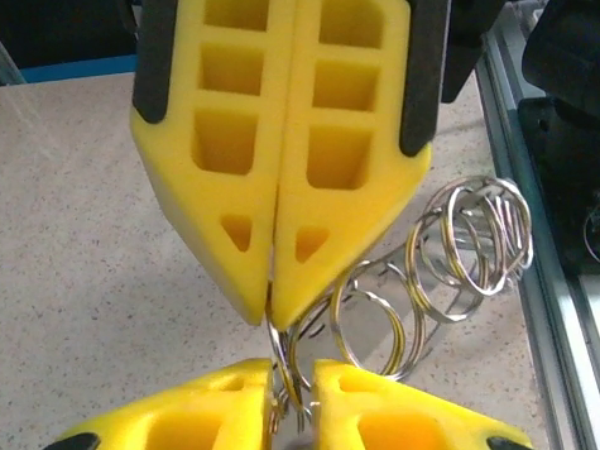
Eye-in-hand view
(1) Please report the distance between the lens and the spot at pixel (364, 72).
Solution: about 0.081 m
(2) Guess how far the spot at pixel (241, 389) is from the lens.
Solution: about 0.078 m
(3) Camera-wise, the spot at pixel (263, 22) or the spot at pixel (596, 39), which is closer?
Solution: the spot at pixel (263, 22)
